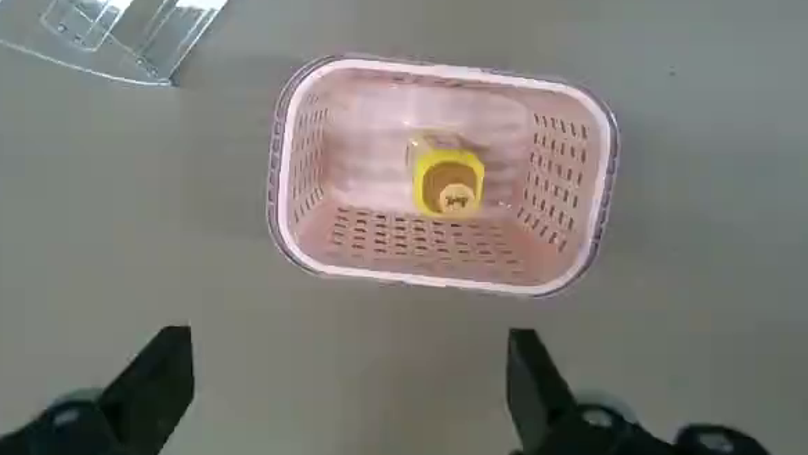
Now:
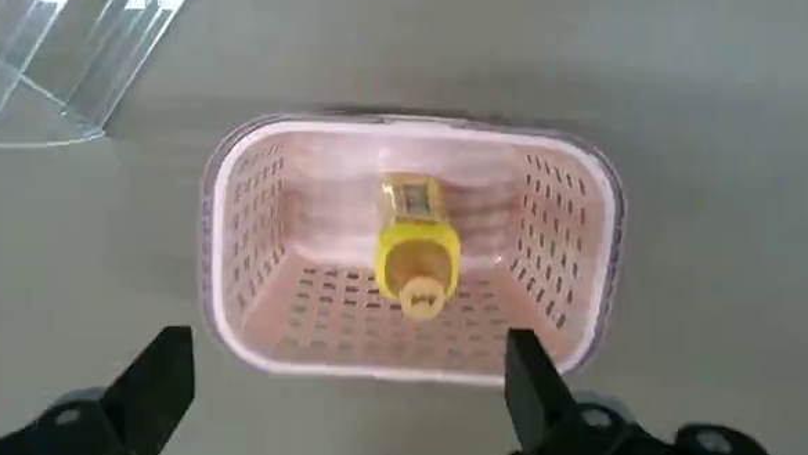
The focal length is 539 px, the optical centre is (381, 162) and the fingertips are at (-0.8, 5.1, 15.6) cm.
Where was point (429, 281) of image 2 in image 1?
[461, 188]
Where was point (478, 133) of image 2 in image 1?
[504, 77]
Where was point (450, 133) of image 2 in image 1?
[480, 76]
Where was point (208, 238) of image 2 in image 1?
[277, 154]
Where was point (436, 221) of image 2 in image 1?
[463, 152]
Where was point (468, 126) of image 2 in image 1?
[495, 72]
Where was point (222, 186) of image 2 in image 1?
[293, 110]
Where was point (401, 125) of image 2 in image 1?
[440, 67]
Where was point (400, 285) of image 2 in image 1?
[436, 193]
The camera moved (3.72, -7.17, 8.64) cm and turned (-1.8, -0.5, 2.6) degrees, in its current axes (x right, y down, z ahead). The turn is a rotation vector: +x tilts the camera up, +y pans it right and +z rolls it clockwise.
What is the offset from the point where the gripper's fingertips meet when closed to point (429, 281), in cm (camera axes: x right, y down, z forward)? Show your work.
Same point in image 1: (461, 188)
Lens distortion: small
Without the rotation = (461, 188) rotated by (1.8, 0.5, -2.6) degrees = (466, 167)
Disparity in y = 167 − 281 = -114 px
Pixels from centre = 167 − 162 = 5 px
Depth = (focal length × move down − pixels from centre × move ahead) / disparity = (539 × (-7.17) − 5 × 8.64) / (-114) = (-3864.63 − 43.2) / (-114) = -3907.83 / (-114) = 34.3 cm
Right of the camera = (x − centre x) × depth / focal length = (429 − 381) × 34.3 / 539 = 3.1 cm
Down from the camera = (y − centre y) × depth / focal length = (281 − 162) × 34.3 / 539 = 7.6 cm
Offset = (right, down, depth) − fingertips = (3.1, 7.6, 34.3) − (-0.8, 5.1, 15.6) = (3.9, 2.5, 18.7) cm
Would closing now pinch that exact spot? no
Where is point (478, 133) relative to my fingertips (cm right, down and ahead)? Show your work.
Same point in image 1: (504, 77)
Lens distortion: small
Without the rotation = (504, 77) rotated by (1.8, 0.5, -2.6) degrees = (505, 54)
Disparity in y = 54 − 133 = -79 px
Pixels from centre = 54 − 162 = -108 px
Depth = (focal length × move down − pixels from centre × move ahead) / disparity = (539 × (-7.17) − (-108) × 8.64) / (-79) = (-3864.63 − (-933.12)) / (-79) = -2931.51 / (-79) = 37.1 cm
Right of the camera = (x − centre x) × depth / focal length = (478 − 381) × 37.1 / 539 = 6.7 cm
Down from the camera = (y − centre y) × depth / focal length = (133 − 162) × 37.1 / 539 = -2.0 cm
Offset = (right, down, depth) − fingertips = (6.7, -2.0, 37.1) − (-0.8, 5.1, 15.6) = (7.5, -7.1, 21.5) cm
Would closing now pinch that exact spot? no
